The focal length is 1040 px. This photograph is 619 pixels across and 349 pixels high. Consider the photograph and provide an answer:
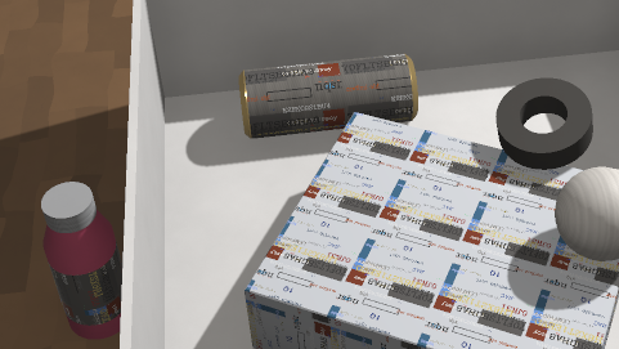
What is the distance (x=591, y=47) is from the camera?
0.86 meters

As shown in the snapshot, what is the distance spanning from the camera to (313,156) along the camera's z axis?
794mm

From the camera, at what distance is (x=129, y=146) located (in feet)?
2.10

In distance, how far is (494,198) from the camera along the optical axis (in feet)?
2.20

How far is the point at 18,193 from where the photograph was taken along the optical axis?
78.7cm

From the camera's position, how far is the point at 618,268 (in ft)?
2.05

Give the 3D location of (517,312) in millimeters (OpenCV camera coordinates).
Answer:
(122, 81, 605)

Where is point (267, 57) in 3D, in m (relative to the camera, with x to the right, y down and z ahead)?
(-0.034, -0.094, 0.834)

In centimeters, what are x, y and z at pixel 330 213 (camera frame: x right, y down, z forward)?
(1.3, 2.5, 67.0)

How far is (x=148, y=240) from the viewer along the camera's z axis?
650 mm

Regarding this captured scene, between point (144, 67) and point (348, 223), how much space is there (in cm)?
18.7

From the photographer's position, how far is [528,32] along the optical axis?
33.20 inches

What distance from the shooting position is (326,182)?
690 mm
